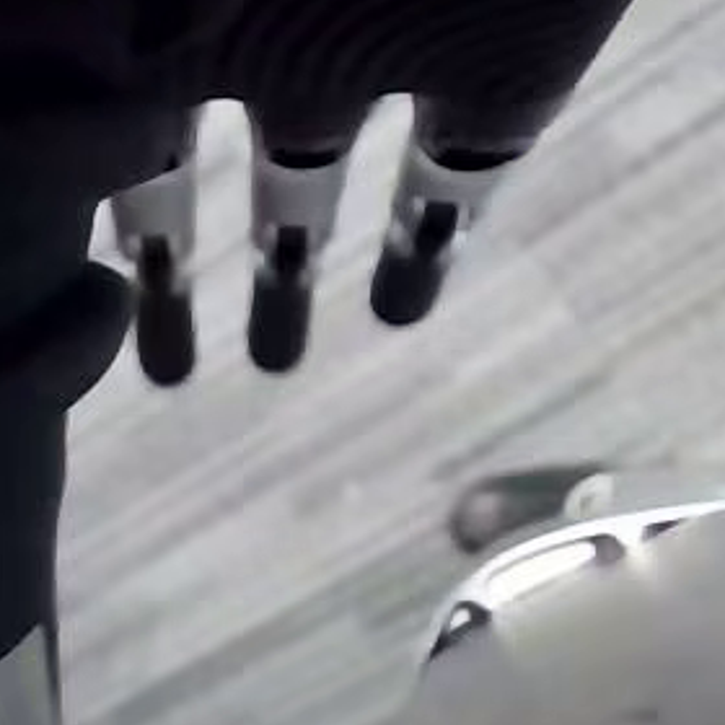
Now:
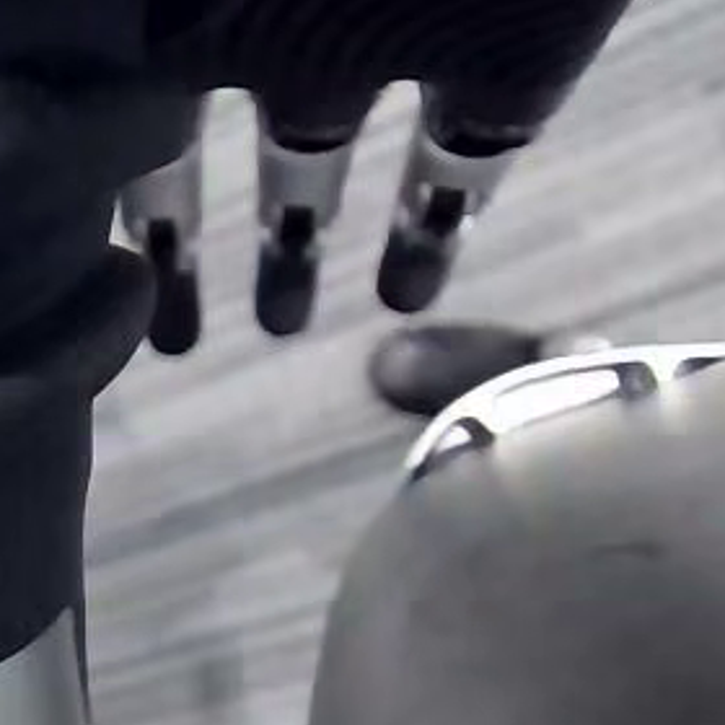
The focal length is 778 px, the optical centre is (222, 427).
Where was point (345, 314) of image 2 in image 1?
[265, 478]
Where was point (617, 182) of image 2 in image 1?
[473, 325]
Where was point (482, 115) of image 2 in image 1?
on the gripper
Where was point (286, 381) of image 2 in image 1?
[223, 550]
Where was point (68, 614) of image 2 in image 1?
on the gripper
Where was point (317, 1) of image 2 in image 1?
on the gripper
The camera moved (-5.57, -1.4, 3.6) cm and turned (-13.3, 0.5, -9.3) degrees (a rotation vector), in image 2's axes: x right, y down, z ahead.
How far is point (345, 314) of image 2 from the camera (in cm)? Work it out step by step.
In image 1: (265, 478)
Lens distortion: small
Without the rotation = (265, 478) rotated by (13.3, -0.5, 9.3) degrees = (265, 303)
Disparity in x = 265 − 345 = -80 px
Pixels from centre = 265 − 222 = 43 px
Depth = (focal length × move right − pixels from centre × move ahead) ÷ disparity = (778 × (-5.57) − 43 × 3.6) ÷ (-80) = (-4333.46 − 154.8) ÷ (-80) = -4488.26 ÷ (-80) = 56.1 cm
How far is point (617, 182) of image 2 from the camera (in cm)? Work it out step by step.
In image 1: (473, 325)
Lens distortion: small
Without the rotation = (473, 325) rotated by (13.3, -0.5, 9.3) degrees = (508, 178)
Disparity in x = 508 − 617 = -109 px
Pixels from centre = 508 − 222 = 286 px
Depth = (focal length × move right − pixels from centre × move ahead) ÷ disparity = (778 × (-5.57) − 286 × 3.6) ÷ (-109) = (-4333.46 − 1029.6) ÷ (-109) = -5363.06 ÷ (-109) = 49.2 cm
